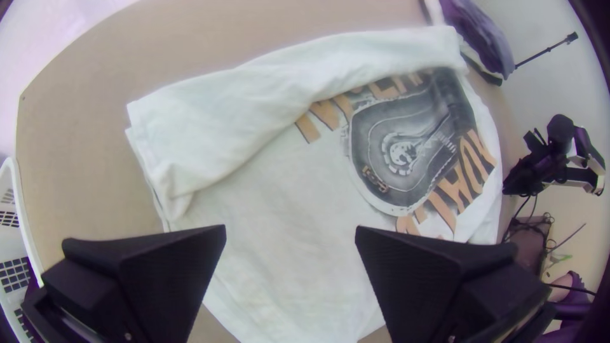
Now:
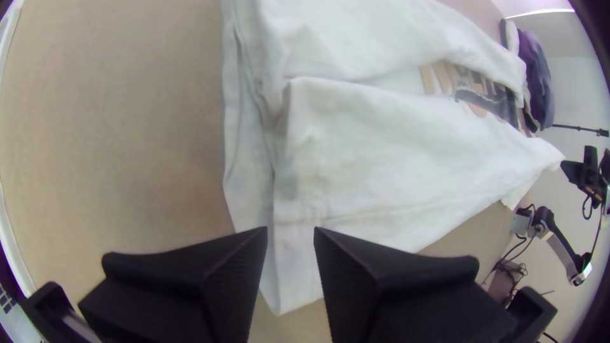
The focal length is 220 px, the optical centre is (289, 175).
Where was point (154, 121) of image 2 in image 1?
[129, 235]
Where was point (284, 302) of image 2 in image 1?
[236, 328]
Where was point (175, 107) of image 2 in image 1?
[136, 226]
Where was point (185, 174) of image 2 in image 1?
hidden
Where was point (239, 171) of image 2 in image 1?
hidden
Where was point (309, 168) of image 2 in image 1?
hidden
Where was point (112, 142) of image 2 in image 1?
hidden
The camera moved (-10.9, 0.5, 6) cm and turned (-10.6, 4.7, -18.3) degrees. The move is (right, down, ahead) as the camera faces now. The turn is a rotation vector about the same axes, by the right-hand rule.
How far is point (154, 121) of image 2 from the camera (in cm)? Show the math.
Match in image 1: (129, 235)
Lens distortion: too large to triangulate
Depth by eye ≈ 10.8 cm
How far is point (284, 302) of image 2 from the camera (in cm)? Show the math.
Match in image 1: (236, 328)
Lens distortion: too large to triangulate
Depth by eye ≈ 14.1 cm
